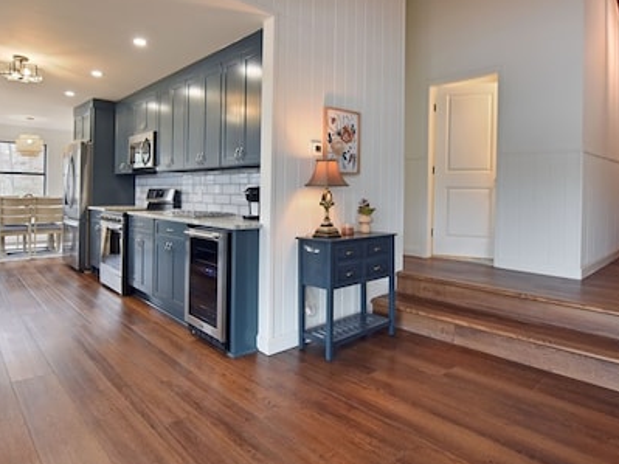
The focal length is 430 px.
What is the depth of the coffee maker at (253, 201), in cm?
380.9
